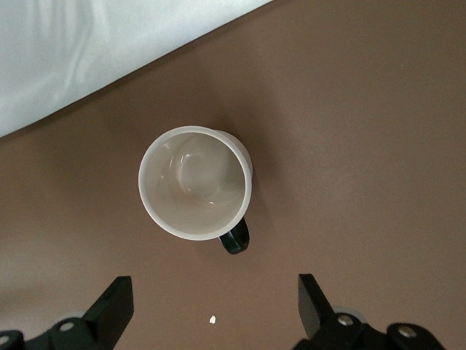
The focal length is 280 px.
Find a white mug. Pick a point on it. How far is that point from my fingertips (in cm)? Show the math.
Where the fingertips would meet: pixel (216, 278), depth ≈ 16.4 cm
White mug: pixel (196, 182), depth ≈ 32.2 cm
Forward = object depth − fingertip depth = 32.2 − 16.4 = 15.8 cm
Right of the fingertips ≈ -3.3 cm
Down from the fingertips ≈ -5.2 cm
Distance = √(forward² + right² + down²) = √(15.8² + (-3.3)² + (-5.2)²) = 17.0 cm
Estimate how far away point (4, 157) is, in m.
0.35
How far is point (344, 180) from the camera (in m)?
0.30
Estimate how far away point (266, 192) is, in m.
0.32
